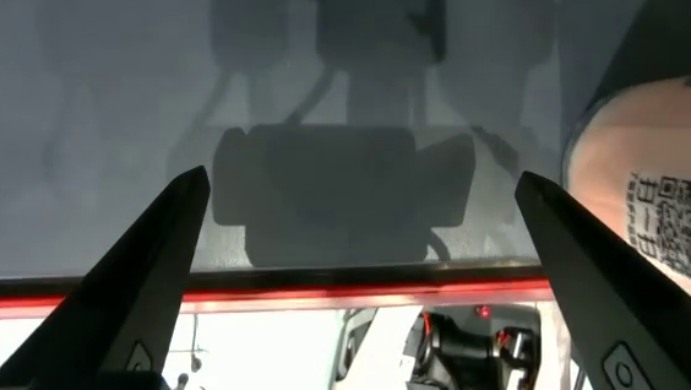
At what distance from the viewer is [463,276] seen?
0.164 meters

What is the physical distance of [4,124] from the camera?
150 millimetres

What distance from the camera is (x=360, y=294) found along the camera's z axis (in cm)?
16.3

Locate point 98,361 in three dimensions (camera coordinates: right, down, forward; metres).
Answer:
(-0.042, 0.028, 0.067)

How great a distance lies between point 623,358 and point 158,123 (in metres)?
0.158

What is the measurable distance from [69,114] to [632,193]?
0.195 metres

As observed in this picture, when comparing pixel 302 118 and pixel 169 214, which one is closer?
pixel 169 214

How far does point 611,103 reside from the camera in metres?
0.146

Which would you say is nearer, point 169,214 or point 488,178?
point 169,214

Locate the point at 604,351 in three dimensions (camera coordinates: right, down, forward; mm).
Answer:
(56, 34, 87)

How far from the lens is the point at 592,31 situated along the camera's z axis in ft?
0.507

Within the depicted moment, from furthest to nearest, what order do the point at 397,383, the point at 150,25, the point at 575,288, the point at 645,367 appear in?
the point at 397,383
the point at 150,25
the point at 575,288
the point at 645,367

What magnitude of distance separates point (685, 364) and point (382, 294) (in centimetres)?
10.6

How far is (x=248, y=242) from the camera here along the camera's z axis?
15.8 centimetres

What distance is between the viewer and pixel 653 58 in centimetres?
15.6

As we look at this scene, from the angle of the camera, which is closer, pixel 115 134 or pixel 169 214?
pixel 169 214

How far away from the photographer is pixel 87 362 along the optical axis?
0.218 ft

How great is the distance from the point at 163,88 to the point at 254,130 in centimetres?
3.7

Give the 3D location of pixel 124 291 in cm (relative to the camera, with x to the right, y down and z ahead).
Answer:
(-4.6, 2.0, 8.2)

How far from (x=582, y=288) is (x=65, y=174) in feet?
0.580

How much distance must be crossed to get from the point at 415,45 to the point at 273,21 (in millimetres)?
54

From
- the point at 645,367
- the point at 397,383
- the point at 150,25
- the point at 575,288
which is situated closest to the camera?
the point at 645,367

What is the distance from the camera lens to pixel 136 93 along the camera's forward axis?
150 millimetres
